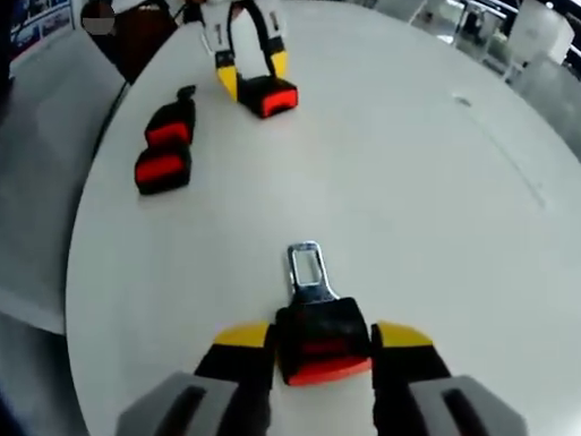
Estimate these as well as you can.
Prompt: Which is farther out, the spot at (336, 212) or the spot at (357, 326)? Answer in a sentence.
Response: For the spot at (336, 212) versus the spot at (357, 326), the deeper object is the spot at (336, 212).

Prompt: Which is farther out, the spot at (434, 42) or the spot at (343, 295)? Answer in a sentence.
Response: For the spot at (434, 42) versus the spot at (343, 295), the deeper object is the spot at (434, 42).

Prompt: Which is farther out, the spot at (412, 326) or the spot at (241, 167)? Answer in a sentence.
Response: For the spot at (412, 326) versus the spot at (241, 167), the deeper object is the spot at (241, 167).

Prompt: Need depth of the spot at (137, 336) from the camera. Give it in mm. Roughly is fine. Answer in a sentence.
Response: The spot at (137, 336) is at a depth of 131 millimetres.

Prompt: Taking depth into account, what's the distance between the spot at (412, 326) and the spot at (343, 295) (mm)? Roughly is fine. Answer in a sentence.
Response: Going straight from the spot at (412, 326) to the spot at (343, 295) covers 56 millimetres.

